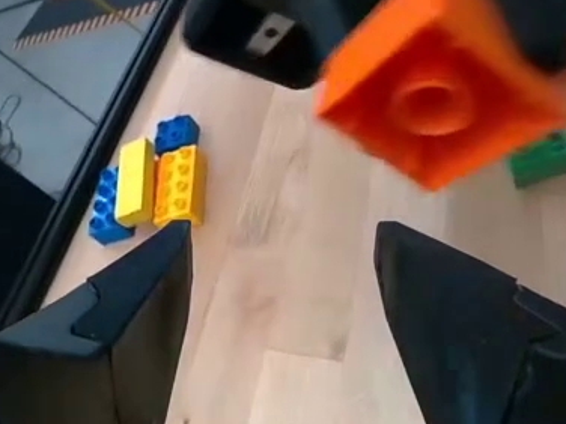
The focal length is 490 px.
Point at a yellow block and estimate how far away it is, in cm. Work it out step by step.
Pixel: (137, 161)
Edges: (118, 181), (154, 183)
Apparent size = sqrt((154 - 118)^2 + (183 - 181)^2) = 36 px
Physical size: about 2.8 cm
Distance from the camera = focal length * physical size / apparent size = 490 * 2.8 / 36 = 38.1 cm
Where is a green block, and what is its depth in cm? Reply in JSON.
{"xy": [545, 158], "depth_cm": 25.0}
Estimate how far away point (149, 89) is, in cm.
50.3
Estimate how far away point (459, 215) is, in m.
0.27
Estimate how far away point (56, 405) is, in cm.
4.6
